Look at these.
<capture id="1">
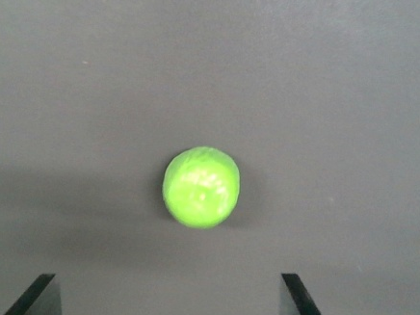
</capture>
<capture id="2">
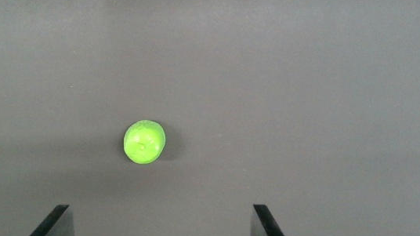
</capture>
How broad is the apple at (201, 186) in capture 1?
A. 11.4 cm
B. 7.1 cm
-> B
